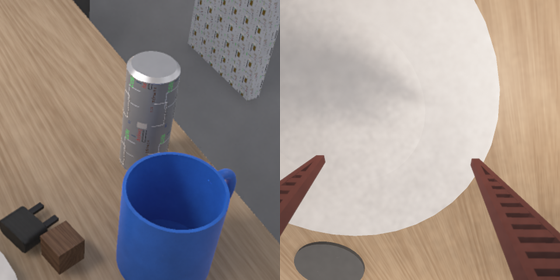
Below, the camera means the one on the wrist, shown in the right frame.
is the coaster seen at (x=328, y=262) more distant from the lens than the plate seen at (x=361, y=105)
yes
What is the Euclidean distance between the plate seen at (x=361, y=105) and point (x=472, y=85)? Give it in metres. Digits only.
0.095
Are the camera and point (x=472, y=85) more than 0.4 metres apart?
no
is point (x=558, y=162) closer than 0.4 metres to the camera
yes
Looking at this photo, what's the depth of point (x=284, y=76)? Give it in metres. Digits only.
0.173
Determine the distance from the coaster seen at (x=328, y=262) to point (x=284, y=76). Give it in metres. Digits only.
0.246
Estimate the distance between the camera and point (x=510, y=16). Give it in metres. Digits only.
0.157
Length of the straight line joining point (x=558, y=162) and point (x=310, y=7)? Give it in metres. Digits only.
0.255
